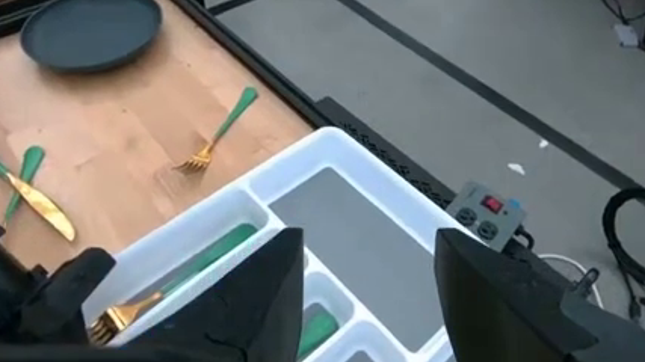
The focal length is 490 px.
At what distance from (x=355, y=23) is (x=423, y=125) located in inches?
27.67

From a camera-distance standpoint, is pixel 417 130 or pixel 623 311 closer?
pixel 623 311

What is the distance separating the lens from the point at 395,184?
49.9cm

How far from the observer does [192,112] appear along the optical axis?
0.62 meters

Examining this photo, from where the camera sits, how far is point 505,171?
167.9cm

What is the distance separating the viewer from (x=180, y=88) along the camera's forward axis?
0.65 metres

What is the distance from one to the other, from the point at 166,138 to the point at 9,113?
0.694 ft

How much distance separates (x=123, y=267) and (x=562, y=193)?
5.020 feet

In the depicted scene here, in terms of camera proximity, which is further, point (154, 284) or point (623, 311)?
point (623, 311)

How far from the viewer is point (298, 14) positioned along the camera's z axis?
227.4 centimetres

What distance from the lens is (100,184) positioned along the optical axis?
1.791 ft

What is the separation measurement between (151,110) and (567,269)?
129.6cm

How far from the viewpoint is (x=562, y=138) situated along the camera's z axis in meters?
1.78

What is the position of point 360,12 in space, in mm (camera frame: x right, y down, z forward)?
(178, -796, 2288)

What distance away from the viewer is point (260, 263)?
8.6cm

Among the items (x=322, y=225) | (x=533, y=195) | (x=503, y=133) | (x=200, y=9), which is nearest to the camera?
(x=322, y=225)

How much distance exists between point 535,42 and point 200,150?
6.522 ft

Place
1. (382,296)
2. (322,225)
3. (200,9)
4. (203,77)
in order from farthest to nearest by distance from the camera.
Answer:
(200,9)
(203,77)
(322,225)
(382,296)

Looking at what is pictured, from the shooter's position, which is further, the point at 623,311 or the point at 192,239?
the point at 623,311

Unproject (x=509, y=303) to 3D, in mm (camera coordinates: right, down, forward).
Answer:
(28, 18, 73)

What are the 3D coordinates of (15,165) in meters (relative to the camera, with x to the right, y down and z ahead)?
(-0.354, -0.019, 0.561)

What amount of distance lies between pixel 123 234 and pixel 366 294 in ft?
0.84

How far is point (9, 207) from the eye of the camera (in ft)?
1.71
